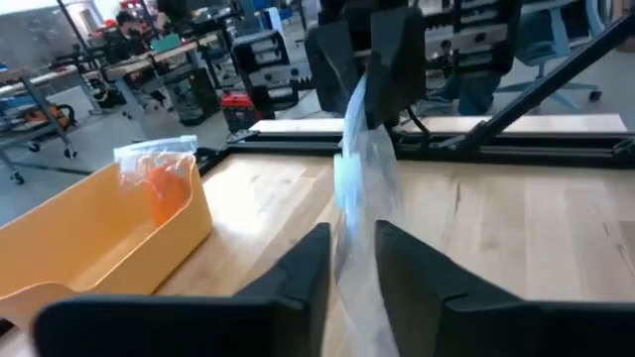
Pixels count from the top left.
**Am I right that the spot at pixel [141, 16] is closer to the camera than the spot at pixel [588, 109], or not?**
nope

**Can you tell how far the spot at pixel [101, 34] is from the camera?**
11.3 feet

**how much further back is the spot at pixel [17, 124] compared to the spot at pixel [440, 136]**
10.4 feet

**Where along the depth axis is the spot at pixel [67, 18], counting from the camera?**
12.5 feet

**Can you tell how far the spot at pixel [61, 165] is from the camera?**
11.5 feet

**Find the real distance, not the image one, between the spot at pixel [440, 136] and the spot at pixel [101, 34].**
13.6 feet

